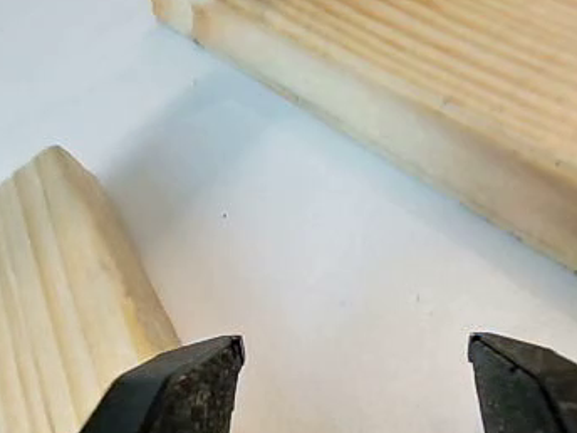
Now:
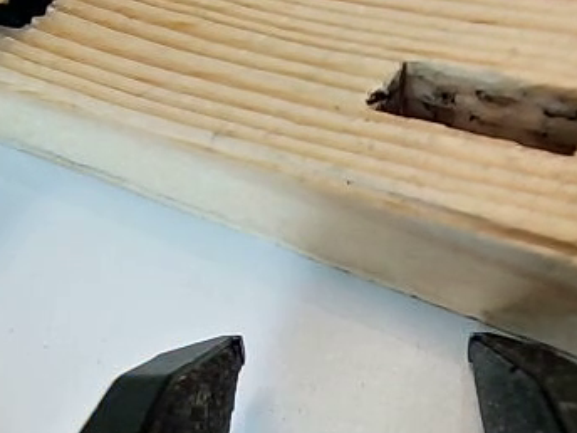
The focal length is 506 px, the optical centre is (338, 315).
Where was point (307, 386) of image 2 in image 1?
[525, 294]
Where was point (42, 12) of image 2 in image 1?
out of view
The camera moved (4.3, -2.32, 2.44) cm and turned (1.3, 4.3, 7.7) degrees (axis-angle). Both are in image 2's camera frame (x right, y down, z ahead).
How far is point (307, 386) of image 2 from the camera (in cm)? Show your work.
In image 1: (525, 294)
Lens distortion: small
With the camera's turn undone = (525, 294) rotated by (-1.3, -4.3, -7.7) degrees = (479, 284)
Shift in x = 479 - 307 = 172 px
Pixels from centre = 479 - 338 = 141 px
Depth = (focal length * move right - pixels from centre * move ahead) / shift = (506 * 4.3 - 141 * 2.44) / 172 = (2175.8 - 344.04) / 172 = 1831.76 / 172 = 10.6 cm
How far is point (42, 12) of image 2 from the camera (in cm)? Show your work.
In image 1: out of view, so can't triangulate
Depth ~ 14.1 cm
